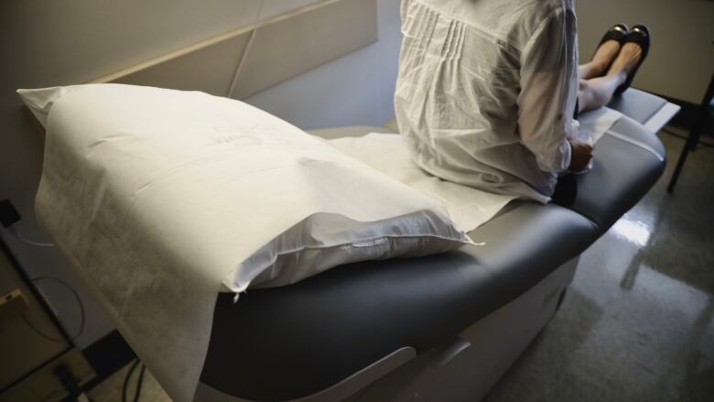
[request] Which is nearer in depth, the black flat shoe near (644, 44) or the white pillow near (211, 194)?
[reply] The white pillow, I think.
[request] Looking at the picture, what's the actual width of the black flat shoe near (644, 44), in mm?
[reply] 72 millimetres wide.
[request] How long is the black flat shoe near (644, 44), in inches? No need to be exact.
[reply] It's about 8 inches long.
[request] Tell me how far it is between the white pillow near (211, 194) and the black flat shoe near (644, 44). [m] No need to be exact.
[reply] Approximately 1.40 metres.
